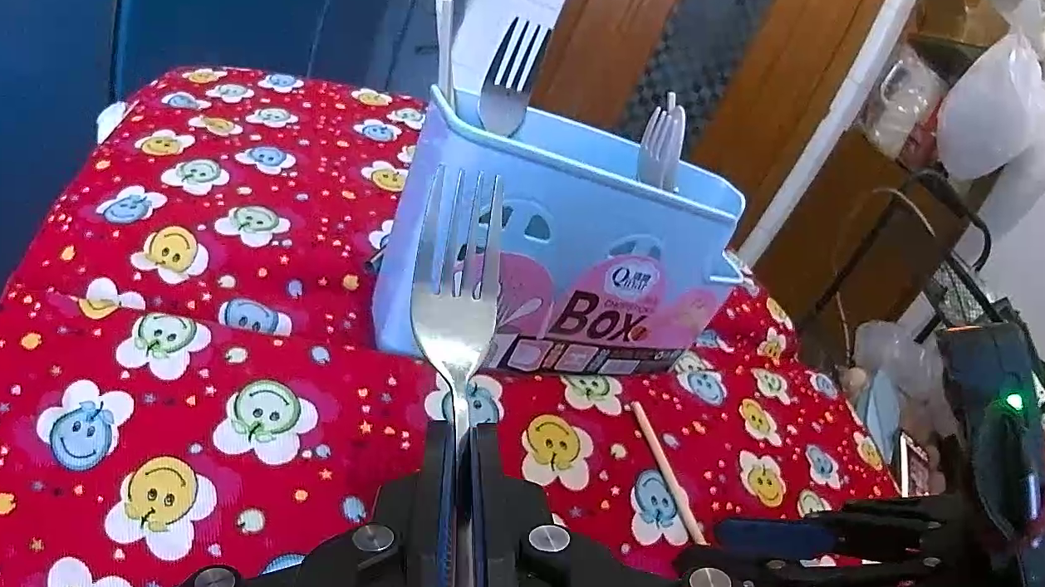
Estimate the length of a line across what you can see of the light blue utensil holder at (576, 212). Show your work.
Physical size ≈ 12.7 cm
Edge pixels: (537, 371), (596, 129)
Size in pixels = √((596 - 537)² + (371 - 129)²) = 249 px
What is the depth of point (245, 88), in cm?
38.7
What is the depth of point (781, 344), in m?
0.399
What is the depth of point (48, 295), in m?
0.174
